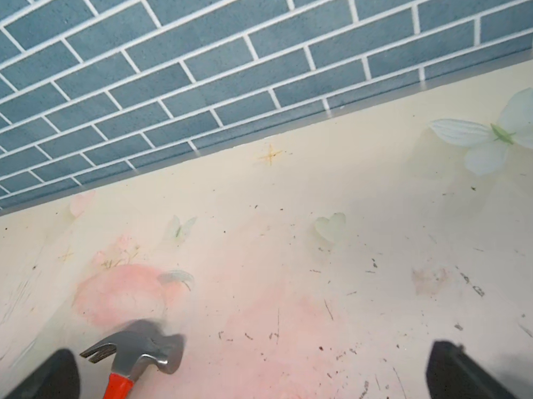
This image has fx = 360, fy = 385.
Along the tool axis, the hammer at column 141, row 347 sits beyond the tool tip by 0.182 m.
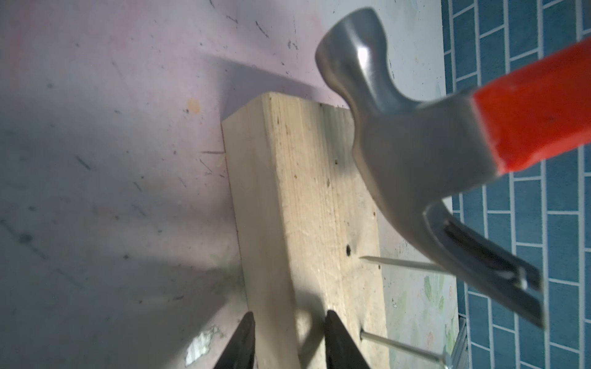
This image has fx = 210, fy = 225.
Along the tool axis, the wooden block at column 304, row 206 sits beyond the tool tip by 0.017 m.
